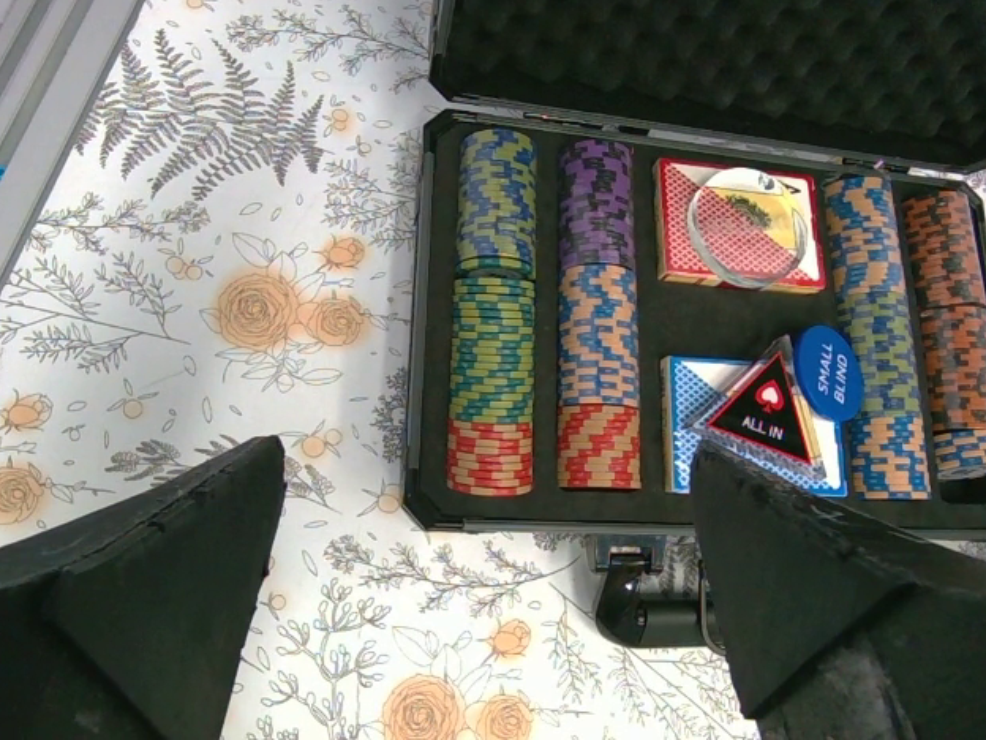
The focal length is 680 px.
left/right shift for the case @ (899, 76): right by 21.8 cm
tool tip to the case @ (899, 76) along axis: 26.6 cm
